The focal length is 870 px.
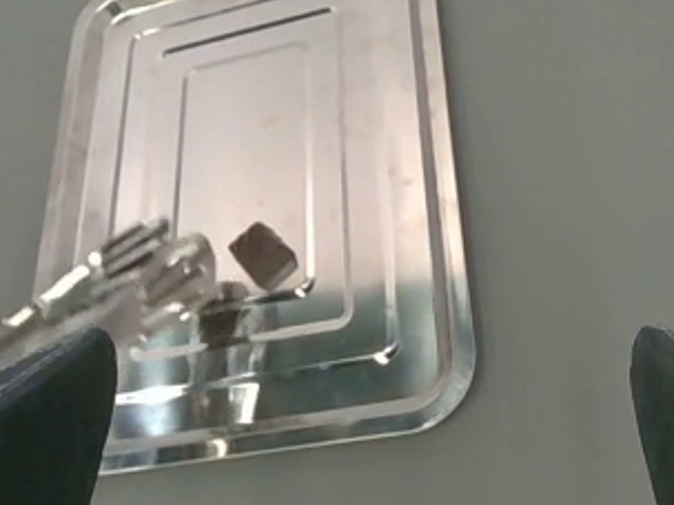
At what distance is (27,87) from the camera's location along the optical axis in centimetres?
62.2

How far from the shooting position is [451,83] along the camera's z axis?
0.500 meters

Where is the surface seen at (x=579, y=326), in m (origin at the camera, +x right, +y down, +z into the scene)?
(0.116, 0.036, 0.411)

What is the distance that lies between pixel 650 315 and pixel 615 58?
152 mm

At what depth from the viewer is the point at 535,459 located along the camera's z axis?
39.2 cm

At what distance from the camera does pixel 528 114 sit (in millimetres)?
472

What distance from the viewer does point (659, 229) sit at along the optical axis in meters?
0.418

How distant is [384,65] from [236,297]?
0.166m

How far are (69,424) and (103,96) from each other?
1.616 ft

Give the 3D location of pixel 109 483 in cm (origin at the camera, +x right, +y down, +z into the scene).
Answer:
(-11.8, 12.0, 46.3)

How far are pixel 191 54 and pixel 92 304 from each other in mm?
224

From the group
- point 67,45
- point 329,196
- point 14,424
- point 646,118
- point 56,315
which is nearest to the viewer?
point 14,424

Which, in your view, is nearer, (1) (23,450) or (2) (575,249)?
(1) (23,450)

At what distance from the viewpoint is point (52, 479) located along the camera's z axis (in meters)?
0.124

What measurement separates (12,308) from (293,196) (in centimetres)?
18.7

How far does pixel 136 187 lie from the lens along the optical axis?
0.546 meters

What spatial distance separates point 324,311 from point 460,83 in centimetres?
15.4

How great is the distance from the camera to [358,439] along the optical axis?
419 millimetres

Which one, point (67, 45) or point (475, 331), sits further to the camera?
point (67, 45)

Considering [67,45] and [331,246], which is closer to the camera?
[331,246]

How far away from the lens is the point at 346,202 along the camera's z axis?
48.8 centimetres

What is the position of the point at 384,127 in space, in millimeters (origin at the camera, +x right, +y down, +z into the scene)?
(28, -73, 502)

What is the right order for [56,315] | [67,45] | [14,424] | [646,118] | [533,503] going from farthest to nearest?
1. [67,45]
2. [646,118]
3. [56,315]
4. [533,503]
5. [14,424]
